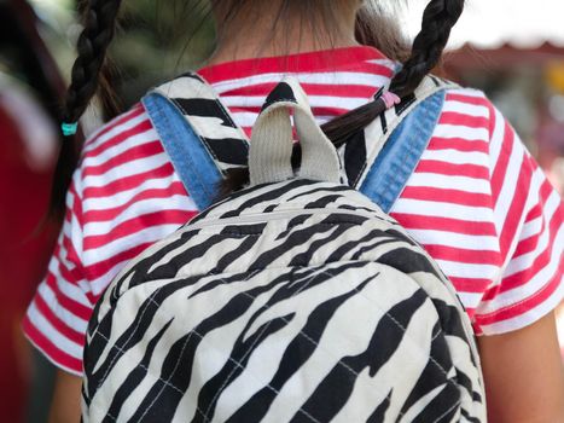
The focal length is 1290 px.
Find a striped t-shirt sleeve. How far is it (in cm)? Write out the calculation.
Location: (62, 296)
Endpoints: (57, 364), (76, 171)
Size in pixels = √((76 - 57)² + (364 - 171)²) = 194 px
Physical size ≈ 14.2 cm
Distance = focal length × physical size / size in pixels = 1290 × 14.2 / 194 = 94.4 cm
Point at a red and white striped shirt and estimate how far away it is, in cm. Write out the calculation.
Location: (434, 203)
Endpoints: (68, 210), (553, 192)
Size in pixels = √((553 - 68)² + (210 - 192)²) = 485 px
Physical size ≈ 33.1 cm
Distance = focal length × physical size / size in pixels = 1290 × 33.1 / 485 = 88.0 cm
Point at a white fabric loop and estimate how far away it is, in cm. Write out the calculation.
Location: (282, 143)
Endpoints: (273, 103), (307, 178)
Size in pixels = √((307 - 273)² + (178 - 103)²) = 82 px
Physical size ≈ 5.1 cm
Distance = focal length × physical size / size in pixels = 1290 × 5.1 / 82 = 80.2 cm
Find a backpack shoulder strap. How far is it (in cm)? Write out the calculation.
Location: (196, 134)
Endpoints: (173, 80), (216, 193)
Size in pixels = √((216 - 173)² + (193 - 80)²) = 121 px
Physical size ≈ 8.1 cm
Distance = focal length × physical size / size in pixels = 1290 × 8.1 / 121 = 86.4 cm
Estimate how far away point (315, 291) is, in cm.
70.8
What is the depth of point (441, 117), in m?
0.866
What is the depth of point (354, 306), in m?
0.704
